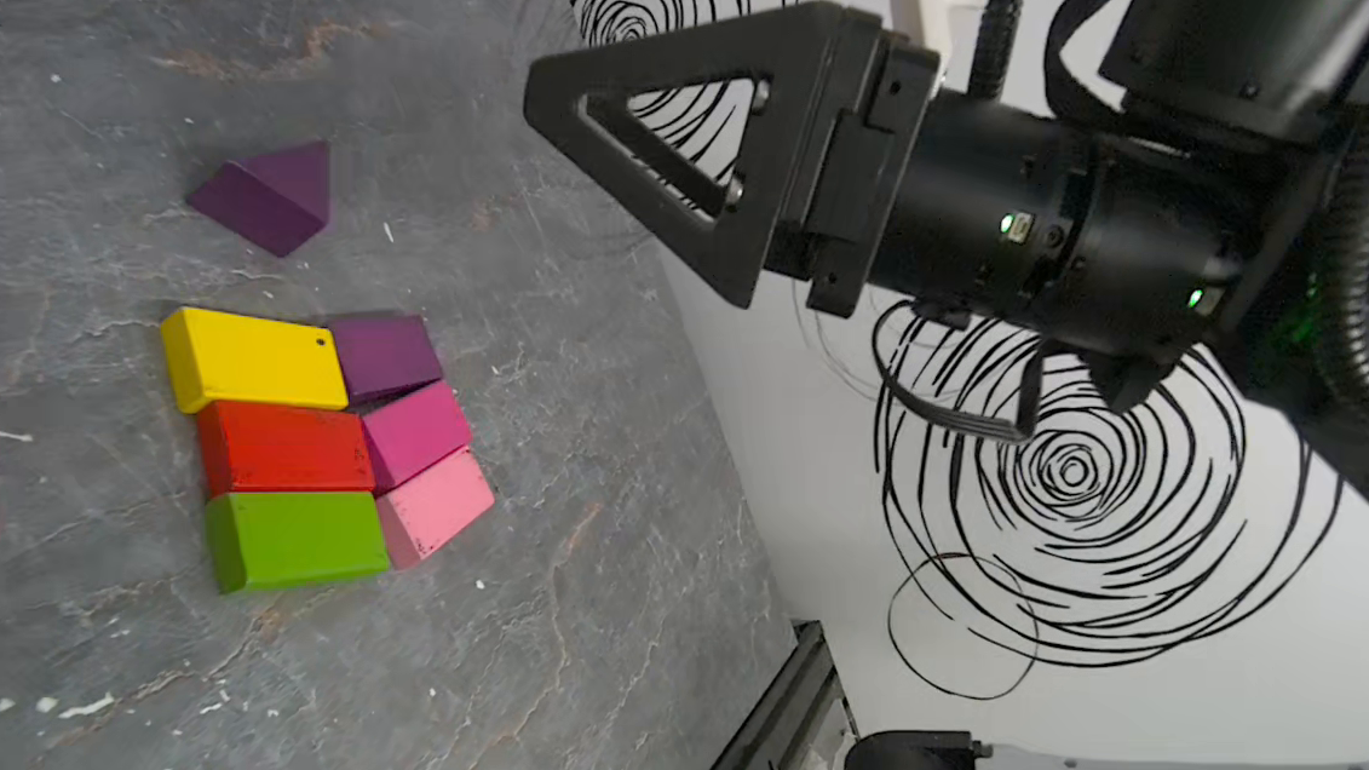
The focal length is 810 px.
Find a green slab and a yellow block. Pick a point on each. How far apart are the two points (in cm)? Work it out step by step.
Green slab: at (282, 541), depth ≈ 27.3 cm
Yellow block: at (234, 360), depth ≈ 27.9 cm
Gap in the image plane ≈ 6.1 cm
Depth gap = 27.9 - 27.3 = 0.6 cm
Straight-line distance = √(gap in the image plane² + depth gap²) = √(6.1² + 0.6²) = 6.1 cm
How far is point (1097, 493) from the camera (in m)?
0.63
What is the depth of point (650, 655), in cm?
48.0
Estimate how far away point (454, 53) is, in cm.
49.3
